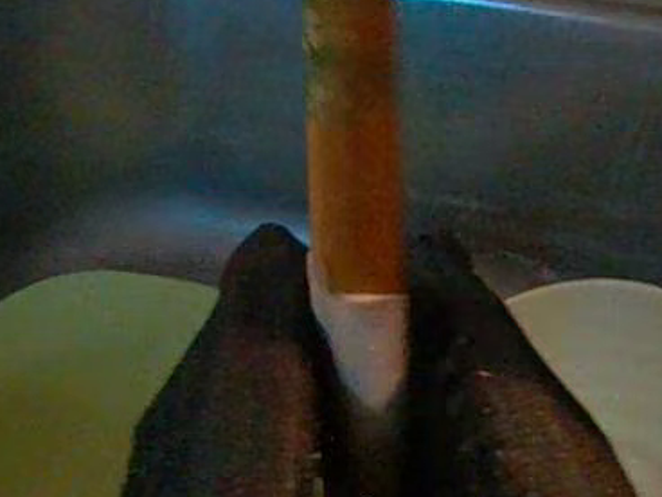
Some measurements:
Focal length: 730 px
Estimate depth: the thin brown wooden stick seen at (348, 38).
6.5 cm
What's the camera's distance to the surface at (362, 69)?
6.5 cm
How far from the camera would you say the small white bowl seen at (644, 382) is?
27.1 cm
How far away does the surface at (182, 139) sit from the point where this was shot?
39.6 cm
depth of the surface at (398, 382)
7.3 cm
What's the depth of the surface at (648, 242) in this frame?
37.6 cm
